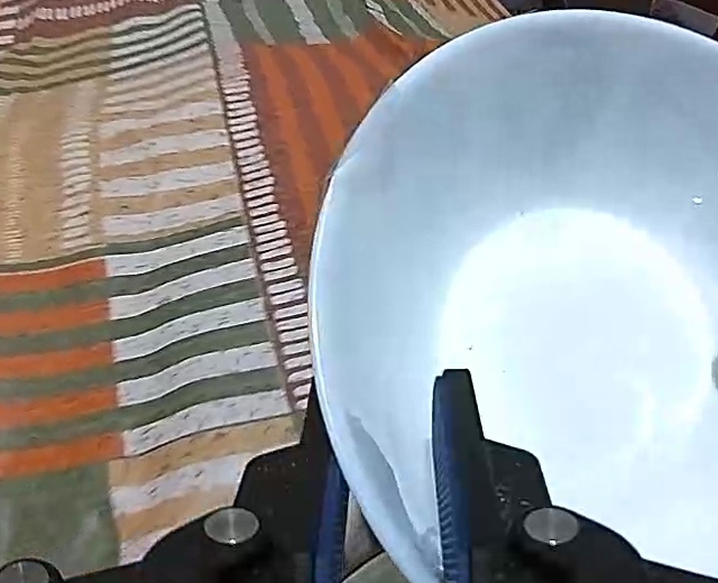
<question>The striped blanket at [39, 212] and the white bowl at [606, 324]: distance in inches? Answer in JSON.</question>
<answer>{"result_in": 12.3}</answer>
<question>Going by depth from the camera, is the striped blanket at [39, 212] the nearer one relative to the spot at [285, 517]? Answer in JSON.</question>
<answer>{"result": false}</answer>
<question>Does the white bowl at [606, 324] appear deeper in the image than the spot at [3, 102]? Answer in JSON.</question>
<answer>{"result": false}</answer>
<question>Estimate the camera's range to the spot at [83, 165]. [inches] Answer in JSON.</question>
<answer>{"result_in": 14.7}</answer>
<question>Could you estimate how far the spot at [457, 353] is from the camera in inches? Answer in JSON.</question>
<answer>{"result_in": 5.8}</answer>
